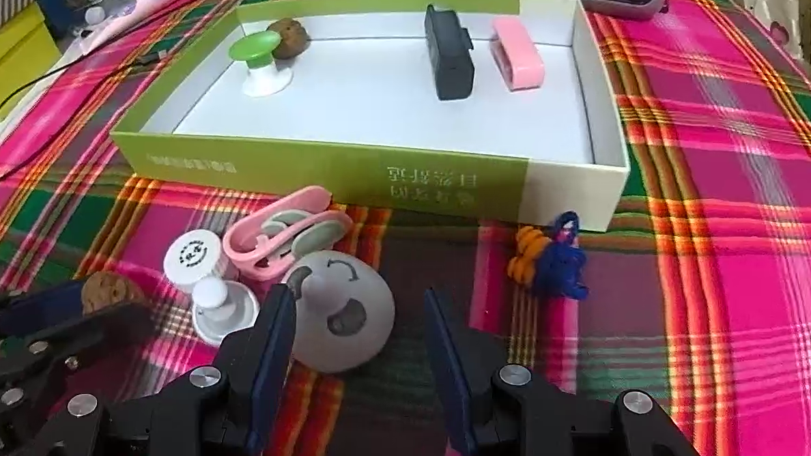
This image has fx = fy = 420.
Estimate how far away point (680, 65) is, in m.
0.20
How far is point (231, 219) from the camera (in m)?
0.19
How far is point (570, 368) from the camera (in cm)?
11.6
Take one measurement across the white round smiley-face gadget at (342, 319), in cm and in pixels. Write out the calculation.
Actual size ≈ 4.0 cm
Edge pixels: (335, 250), (348, 370)
Size in the image = √((348 − 335)² + (370 − 250)²) = 121 px
